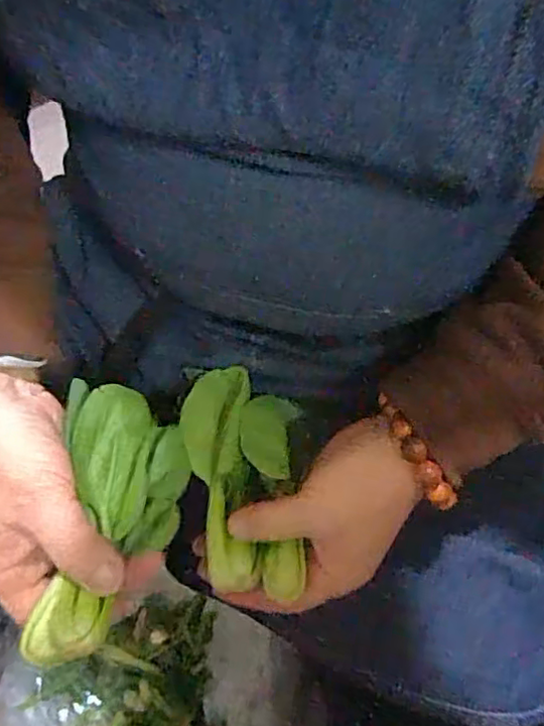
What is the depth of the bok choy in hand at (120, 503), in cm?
35.8
